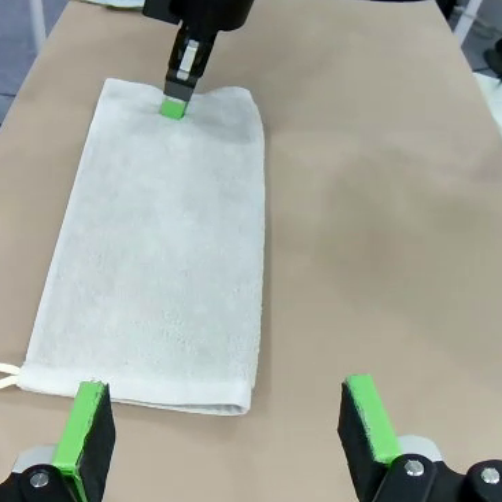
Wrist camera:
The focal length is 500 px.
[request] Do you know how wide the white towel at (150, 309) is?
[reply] 17.8 centimetres
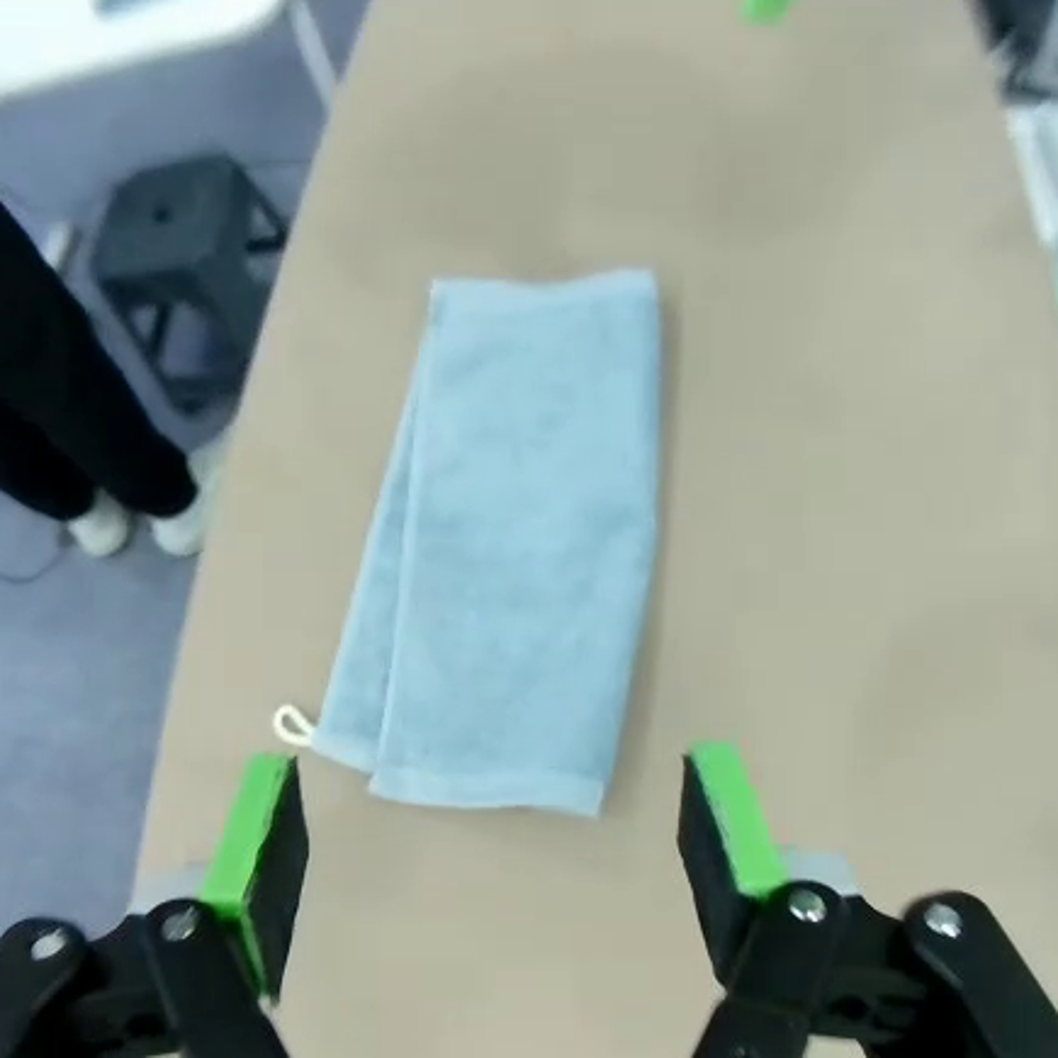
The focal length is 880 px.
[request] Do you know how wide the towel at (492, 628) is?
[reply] 18.0 centimetres
